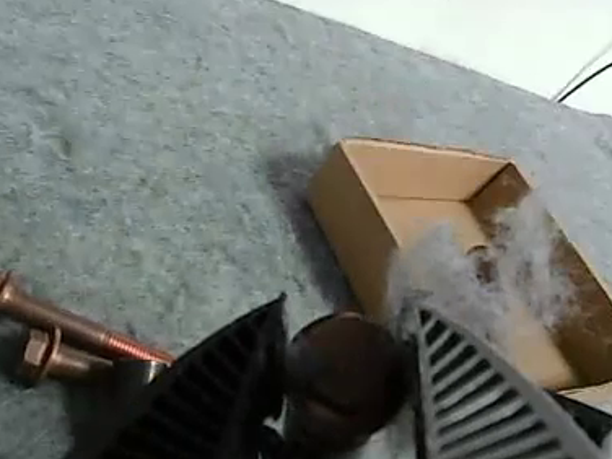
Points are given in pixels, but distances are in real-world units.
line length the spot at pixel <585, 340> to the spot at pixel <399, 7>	0.30 metres
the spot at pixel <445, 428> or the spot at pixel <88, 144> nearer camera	The spot at pixel <445, 428>
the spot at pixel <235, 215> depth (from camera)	0.35 metres
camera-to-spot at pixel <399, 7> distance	0.57 metres
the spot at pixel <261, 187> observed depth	0.37 metres
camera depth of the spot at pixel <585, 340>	0.42 metres
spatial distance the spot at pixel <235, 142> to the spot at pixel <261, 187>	0.03 metres
